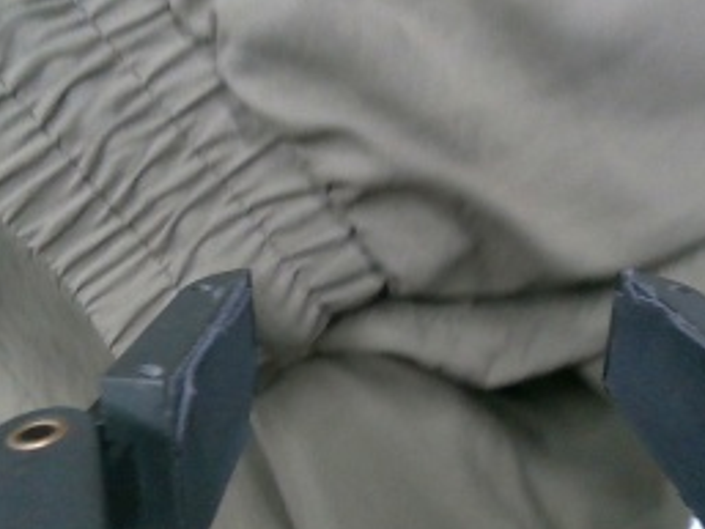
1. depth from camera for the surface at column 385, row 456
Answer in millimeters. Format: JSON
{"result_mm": 142}
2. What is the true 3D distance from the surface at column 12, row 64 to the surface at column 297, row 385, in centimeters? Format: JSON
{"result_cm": 10.2}
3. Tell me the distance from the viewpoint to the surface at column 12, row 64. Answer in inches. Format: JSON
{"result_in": 5.7}
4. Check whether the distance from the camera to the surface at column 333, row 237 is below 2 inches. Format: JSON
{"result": false}
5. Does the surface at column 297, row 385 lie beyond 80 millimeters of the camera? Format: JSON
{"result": true}
